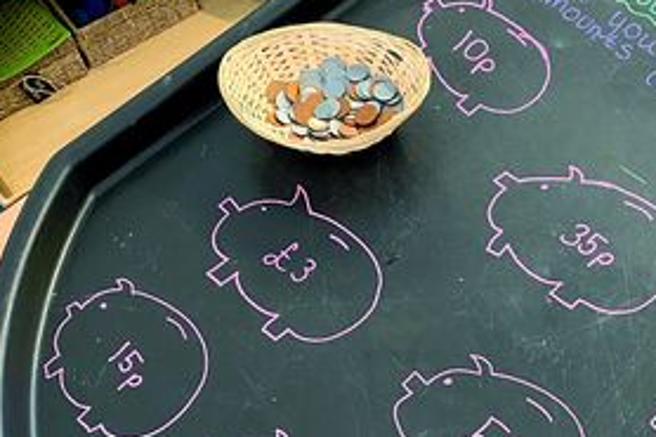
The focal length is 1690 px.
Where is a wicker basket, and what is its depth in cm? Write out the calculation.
Pixel: (307, 53)
Edge pixels: (218, 81), (430, 74)
Size in pixels = √((430 - 218)² + (81 - 74)²) = 212 px
Physical size ≈ 19.5 cm
Depth = focal length × physical size / size in pixels = 1690 × 19.5 / 212 = 155.4 cm
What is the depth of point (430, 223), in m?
1.49
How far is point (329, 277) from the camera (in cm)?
146.9
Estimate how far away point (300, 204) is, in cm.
151.1
